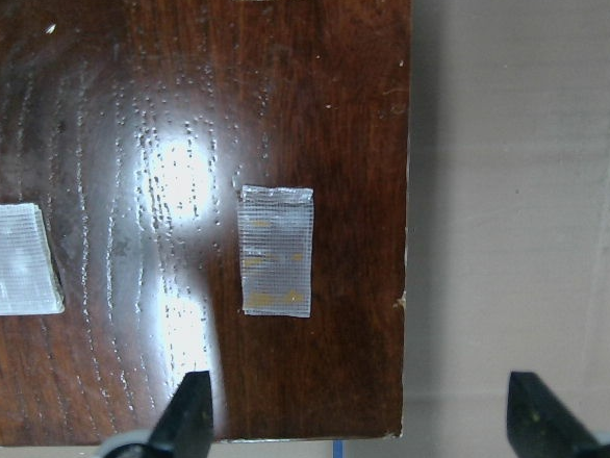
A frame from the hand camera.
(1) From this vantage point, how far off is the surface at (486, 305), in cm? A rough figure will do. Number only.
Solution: 44
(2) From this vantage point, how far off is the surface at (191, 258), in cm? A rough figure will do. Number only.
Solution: 22
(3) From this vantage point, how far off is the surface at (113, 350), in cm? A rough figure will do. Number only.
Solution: 24
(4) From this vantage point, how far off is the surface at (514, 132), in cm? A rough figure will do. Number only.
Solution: 40
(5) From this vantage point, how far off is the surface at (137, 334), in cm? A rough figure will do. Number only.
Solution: 23
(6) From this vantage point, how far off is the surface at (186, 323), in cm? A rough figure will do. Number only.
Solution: 23
